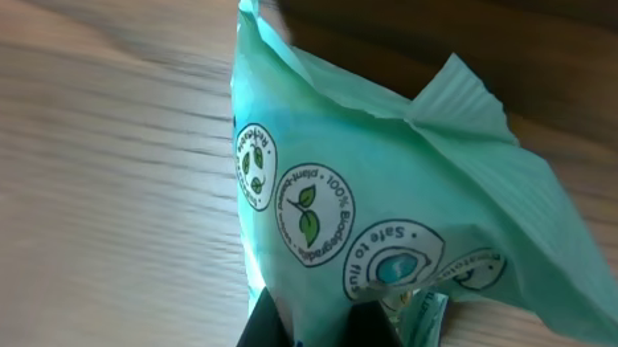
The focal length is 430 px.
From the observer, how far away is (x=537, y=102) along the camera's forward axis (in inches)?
3.41

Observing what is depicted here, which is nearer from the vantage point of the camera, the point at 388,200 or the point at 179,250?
the point at 388,200

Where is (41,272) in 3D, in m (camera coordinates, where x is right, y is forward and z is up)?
(-0.090, 0.144, -0.033)

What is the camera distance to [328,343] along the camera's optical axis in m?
0.074

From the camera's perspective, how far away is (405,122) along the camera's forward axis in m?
0.075

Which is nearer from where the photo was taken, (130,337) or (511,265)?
(511,265)

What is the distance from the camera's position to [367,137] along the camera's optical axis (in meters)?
0.073

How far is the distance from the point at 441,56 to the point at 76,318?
149 mm

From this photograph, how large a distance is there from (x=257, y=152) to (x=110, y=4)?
0.175ft

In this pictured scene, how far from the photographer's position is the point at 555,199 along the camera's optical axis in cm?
7.6

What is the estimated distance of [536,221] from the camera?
7.4cm

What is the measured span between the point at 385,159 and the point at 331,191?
11 millimetres

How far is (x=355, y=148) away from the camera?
7.2 cm

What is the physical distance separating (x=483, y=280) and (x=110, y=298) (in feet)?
0.392

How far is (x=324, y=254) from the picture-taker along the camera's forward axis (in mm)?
70

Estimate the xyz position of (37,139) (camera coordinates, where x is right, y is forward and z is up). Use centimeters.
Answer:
(-7.5, 11.7, 0.9)

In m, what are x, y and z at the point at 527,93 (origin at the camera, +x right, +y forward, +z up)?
(0.044, 0.086, 0.016)

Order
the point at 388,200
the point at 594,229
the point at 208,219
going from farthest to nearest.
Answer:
1. the point at 208,219
2. the point at 594,229
3. the point at 388,200

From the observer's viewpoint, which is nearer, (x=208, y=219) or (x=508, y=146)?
(x=508, y=146)

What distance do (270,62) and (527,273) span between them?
0.060 metres

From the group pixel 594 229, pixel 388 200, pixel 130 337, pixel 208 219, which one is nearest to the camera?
pixel 388 200

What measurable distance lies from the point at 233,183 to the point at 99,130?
0.038 meters

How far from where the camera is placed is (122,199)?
121 millimetres
